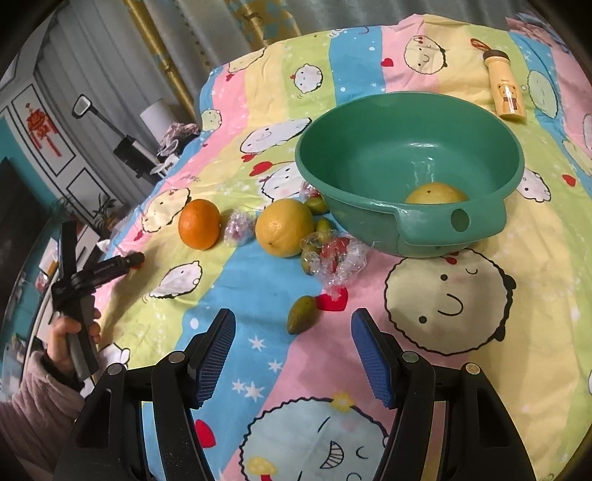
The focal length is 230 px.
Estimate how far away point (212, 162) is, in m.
0.465
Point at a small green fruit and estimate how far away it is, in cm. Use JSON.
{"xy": [300, 315], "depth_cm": 15.9}
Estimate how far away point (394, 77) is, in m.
0.327
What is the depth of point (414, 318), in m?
0.136
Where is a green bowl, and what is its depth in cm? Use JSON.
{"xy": [407, 111], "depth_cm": 21.0}
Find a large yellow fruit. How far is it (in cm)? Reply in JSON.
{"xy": [284, 228], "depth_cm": 18.9}
